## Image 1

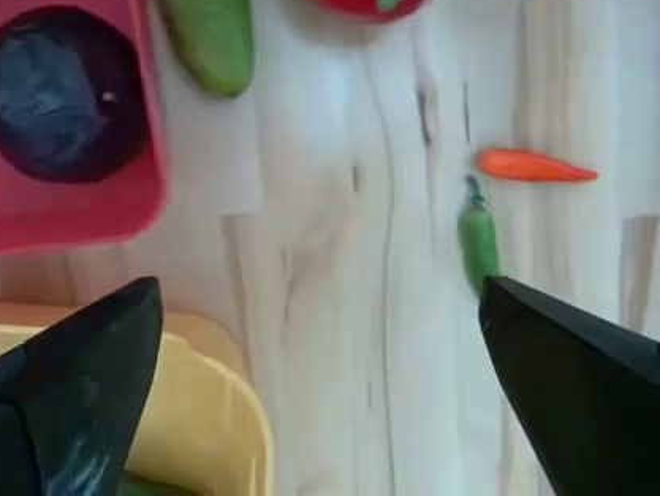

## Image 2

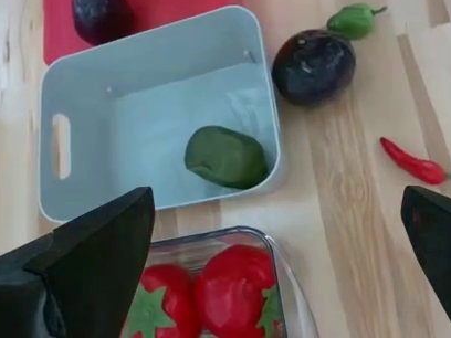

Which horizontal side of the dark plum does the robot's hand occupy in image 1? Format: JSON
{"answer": "right"}
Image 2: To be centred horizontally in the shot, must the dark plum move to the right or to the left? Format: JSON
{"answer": "left"}
